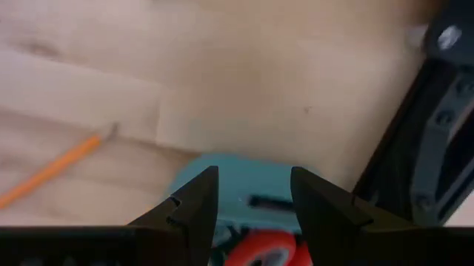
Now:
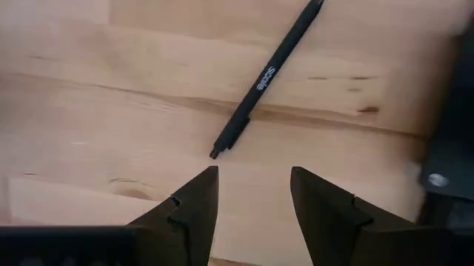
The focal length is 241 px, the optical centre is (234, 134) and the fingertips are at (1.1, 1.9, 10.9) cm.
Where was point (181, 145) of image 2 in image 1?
out of view
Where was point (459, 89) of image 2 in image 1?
out of view
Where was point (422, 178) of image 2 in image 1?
[427, 41]
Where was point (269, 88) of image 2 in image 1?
out of view
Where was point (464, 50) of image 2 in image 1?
out of view
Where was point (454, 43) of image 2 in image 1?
out of view
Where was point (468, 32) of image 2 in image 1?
out of view
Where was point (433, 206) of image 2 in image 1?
[427, 83]
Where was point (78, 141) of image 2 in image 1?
out of view
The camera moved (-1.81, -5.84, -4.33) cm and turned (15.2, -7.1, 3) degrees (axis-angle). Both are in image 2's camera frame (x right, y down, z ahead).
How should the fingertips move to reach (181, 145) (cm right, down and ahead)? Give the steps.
Same point in image 1: out of view, so can't triangulate
Depth ≈ 19.9 cm
Right of the camera = (x - centre x) * depth / focal length = (181 - 234) * 19.9 / 241 = -4.4 cm
Down from the camera = (y - centre y) * depth / focal length = (145 - 134) * 19.9 / 241 = 0.9 cm
Offset = (right, down, depth) - fingertips = (-4.4, 0.9, 19.9) - (1.1, 1.9, 10.9) = (-5.5, -1.0, 9.0) cm
Between the fingers? no
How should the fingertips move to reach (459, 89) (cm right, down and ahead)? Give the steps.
Same point in image 1: out of view, so can't triangulate
Depth ≈ 15.9 cm
Right of the camera ≈ 15.0 cm
Down from the camera ≈ -3.0 cm
Offset = (right, down, depth) - fingertips = (15.0, -3.0, 15.9) - (1.1, 1.9, 10.9) = (13.9, -4.9, 5.0) cm
Between the fingers? no
